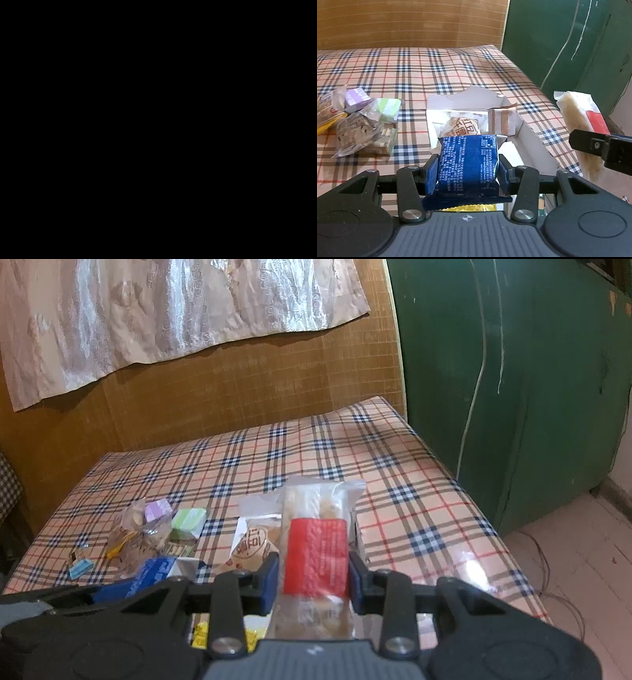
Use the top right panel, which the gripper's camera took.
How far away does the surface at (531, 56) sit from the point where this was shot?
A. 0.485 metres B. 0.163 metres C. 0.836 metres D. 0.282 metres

C. 0.836 metres

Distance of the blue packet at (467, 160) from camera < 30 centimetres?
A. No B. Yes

B. Yes

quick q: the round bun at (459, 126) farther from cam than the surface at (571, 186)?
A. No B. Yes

B. Yes

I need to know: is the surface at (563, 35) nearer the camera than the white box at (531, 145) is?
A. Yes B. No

B. No

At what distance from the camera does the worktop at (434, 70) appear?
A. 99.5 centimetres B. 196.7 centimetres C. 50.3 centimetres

C. 50.3 centimetres

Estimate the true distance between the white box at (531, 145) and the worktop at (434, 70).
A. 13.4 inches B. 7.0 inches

A. 13.4 inches

